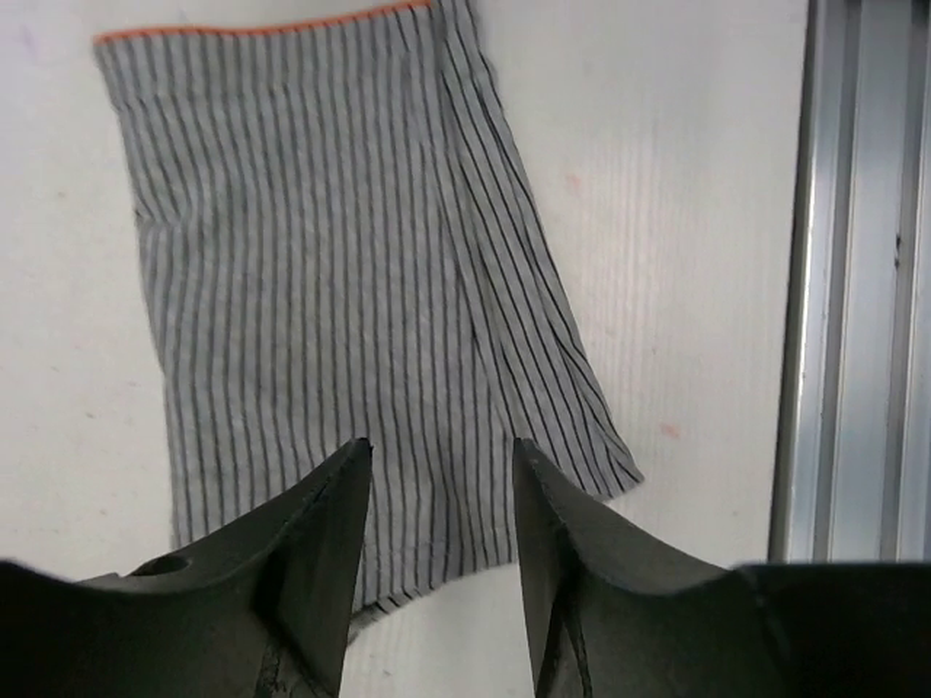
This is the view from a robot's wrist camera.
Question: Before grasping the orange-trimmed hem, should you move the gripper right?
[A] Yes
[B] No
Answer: [B]

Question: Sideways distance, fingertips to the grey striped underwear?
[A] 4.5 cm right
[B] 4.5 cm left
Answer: [B]

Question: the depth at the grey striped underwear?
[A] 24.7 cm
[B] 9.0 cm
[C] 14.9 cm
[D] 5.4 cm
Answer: [A]

